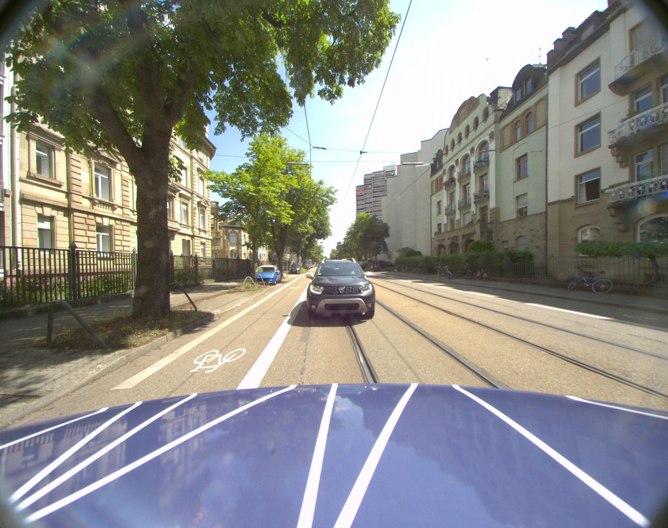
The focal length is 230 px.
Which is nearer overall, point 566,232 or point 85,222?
point 85,222

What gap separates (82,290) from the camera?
27.6ft

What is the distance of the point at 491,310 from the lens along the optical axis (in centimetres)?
782

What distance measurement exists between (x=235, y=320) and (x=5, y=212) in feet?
42.1

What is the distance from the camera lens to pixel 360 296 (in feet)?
19.5

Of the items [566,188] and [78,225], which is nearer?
[78,225]

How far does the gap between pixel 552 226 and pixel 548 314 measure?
1526 centimetres

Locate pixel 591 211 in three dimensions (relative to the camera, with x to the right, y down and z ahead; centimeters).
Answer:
(1690, -365, 1546)

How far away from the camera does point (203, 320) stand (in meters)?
6.73

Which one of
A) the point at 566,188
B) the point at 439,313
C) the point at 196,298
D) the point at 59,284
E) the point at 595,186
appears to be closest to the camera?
the point at 439,313

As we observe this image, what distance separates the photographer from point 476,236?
2397 centimetres

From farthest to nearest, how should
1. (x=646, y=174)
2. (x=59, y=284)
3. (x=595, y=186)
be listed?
(x=595, y=186) → (x=646, y=174) → (x=59, y=284)

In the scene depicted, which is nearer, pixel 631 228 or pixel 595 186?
pixel 631 228

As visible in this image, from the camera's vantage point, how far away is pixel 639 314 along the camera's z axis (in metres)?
7.17

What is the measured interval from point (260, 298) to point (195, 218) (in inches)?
774

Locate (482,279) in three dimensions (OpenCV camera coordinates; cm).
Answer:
(1079, 95, 1722)

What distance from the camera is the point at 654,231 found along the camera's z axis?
511 inches

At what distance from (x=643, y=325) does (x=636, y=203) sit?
10939mm

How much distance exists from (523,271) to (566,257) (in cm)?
280

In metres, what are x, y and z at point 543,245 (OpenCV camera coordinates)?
(16.72, -1.66, 18.79)

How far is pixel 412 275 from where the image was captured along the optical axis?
26.3m

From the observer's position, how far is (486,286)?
1418 centimetres

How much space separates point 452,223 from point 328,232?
77.3 feet
